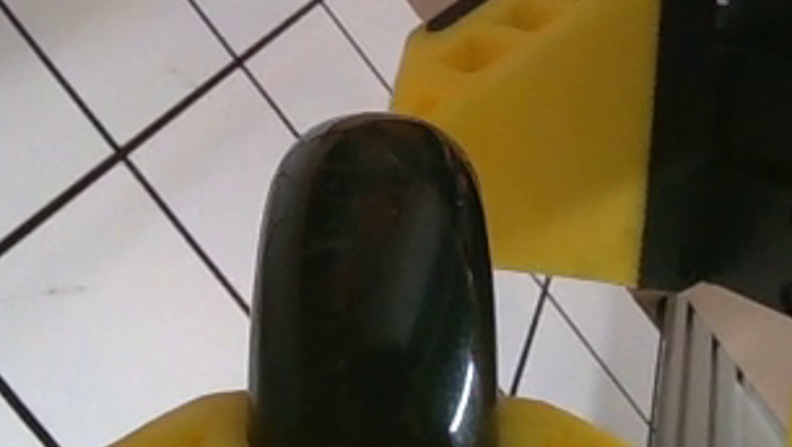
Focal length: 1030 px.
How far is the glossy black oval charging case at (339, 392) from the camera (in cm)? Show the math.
True size ≈ 1.9 cm
Edge pixels: (250, 392), (494, 392)
Apparent size = 494 − 250 = 244 px
Distance = focal length × true size ÷ apparent size = 1030 × 1.9 ÷ 244 = 8.0 cm
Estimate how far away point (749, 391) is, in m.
0.711
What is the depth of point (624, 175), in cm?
17.0
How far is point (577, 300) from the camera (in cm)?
58.5
